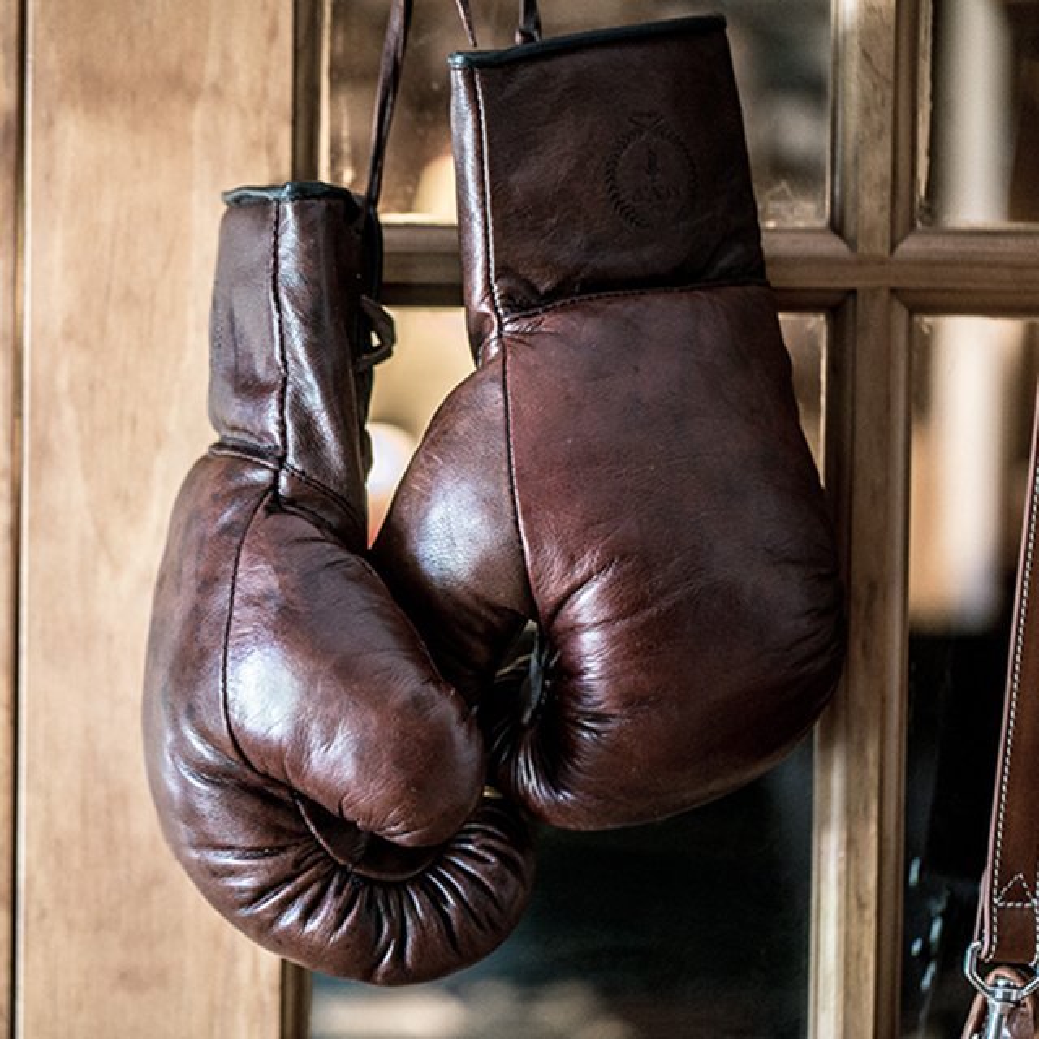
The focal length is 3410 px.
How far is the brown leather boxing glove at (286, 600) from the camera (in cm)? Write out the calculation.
Endpoints: (230, 192), (441, 977)
Real span ~ 30.8 cm
Span in pixels = sqrt((441 - 230)**2 + (977 - 192)**2) = 813 px
Depth = focal length * real span / span in pixels = 3410 * 30.8 / 813 = 129.2 cm
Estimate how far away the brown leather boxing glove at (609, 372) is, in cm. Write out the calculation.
Endpoints: (487, 50), (656, 821)
Real span ~ 29.9 cm
Span in pixels = sqrt((656 - 487)**2 + (821 - 50)**2) = 789 px
Depth = focal length * real span / span in pixels = 3410 * 29.9 / 789 = 129.2 cm
